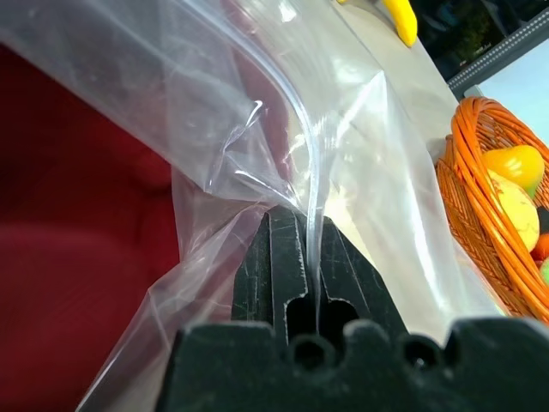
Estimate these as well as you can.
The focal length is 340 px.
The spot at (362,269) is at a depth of 2.8 inches.
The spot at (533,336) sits 2.2 inches from the camera.
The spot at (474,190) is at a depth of 9.9 inches.
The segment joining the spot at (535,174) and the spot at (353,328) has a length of 15.3 inches.
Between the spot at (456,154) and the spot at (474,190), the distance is 1.4 inches.
